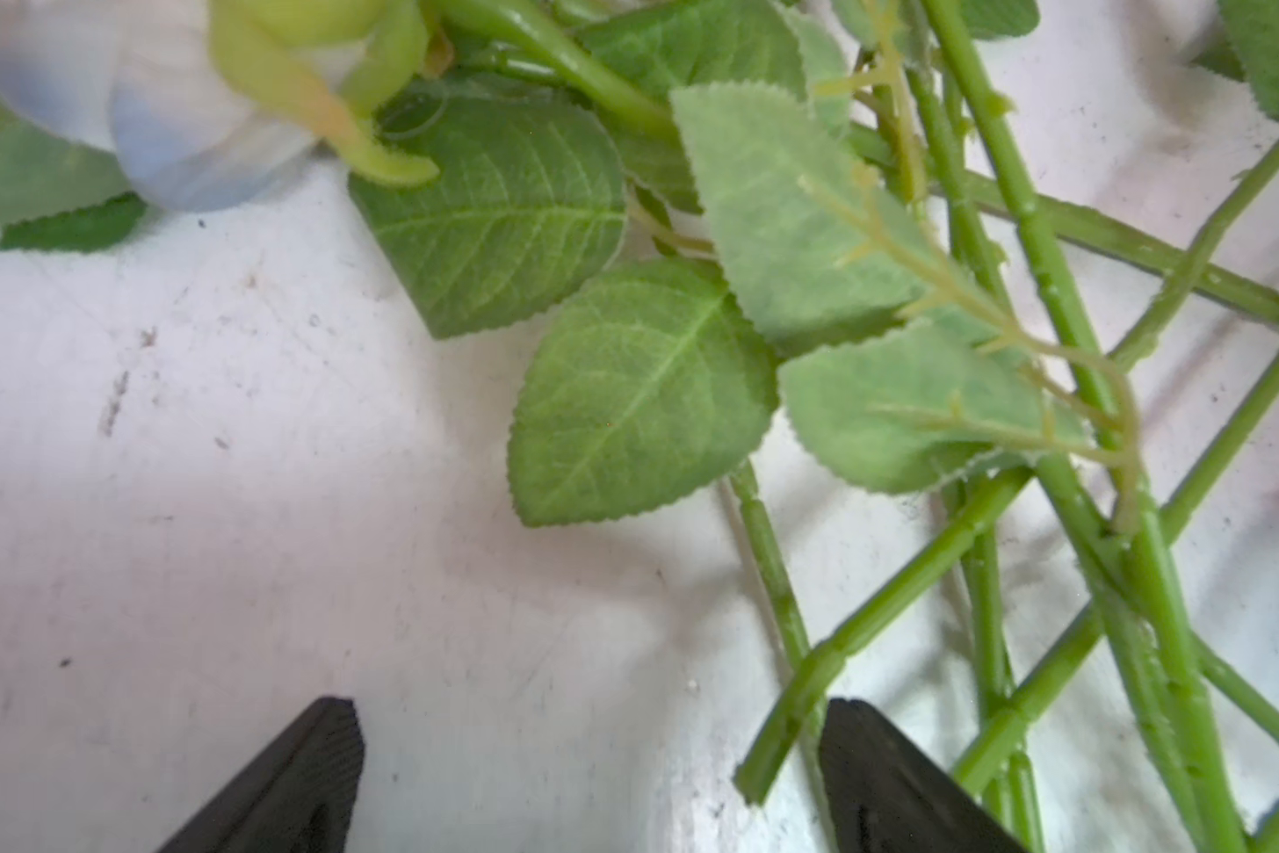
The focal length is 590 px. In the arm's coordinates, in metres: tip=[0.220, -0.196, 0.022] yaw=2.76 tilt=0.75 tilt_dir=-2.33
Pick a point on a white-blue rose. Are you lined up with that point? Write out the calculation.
White-blue rose: at (175, 111)
Where the gripper would land if it went straight down: (558, 710)
Gap right in the picture: about -0.060 m
Gap up in the picture: about 0.076 m
Picture right, in the arm's axes = (cos(yaw), sin(yaw)) = (cos(2.76), sin(2.76)) = (-0.928, 0.372)
Picture up, in the arm's axes = (-sin(yaw), cos(yaw)) = (-0.372, -0.928)
Move = gap right * picture right + gap up * picture up = -0.060 * (-0.928, 0.372) + 0.076 * (-0.372, -0.928) = (0.027, -0.093) m
Goal = tip + move = (0.220, -0.196) + (0.027, -0.093) = (0.247, -0.289) m
Distance to move = sqrt(0.027^2 + (-0.093)^2) = 0.097 m
Lined up (within 0.02 m)? 0.097 >= 0.02, so no
